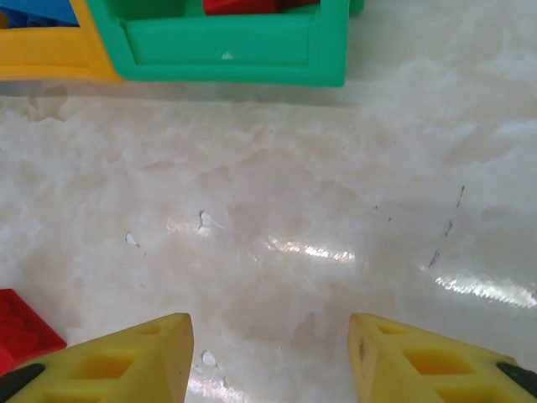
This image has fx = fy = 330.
If the tall red plastic studded brick at (27, 337) were pushed directly toward the centre of the photo, which way would it move in the image, left or right?
right
If the green plastic bin at (157, 39) were dragged vertically to the bottom of the photo, would the bottom-left quarter contain it?
yes
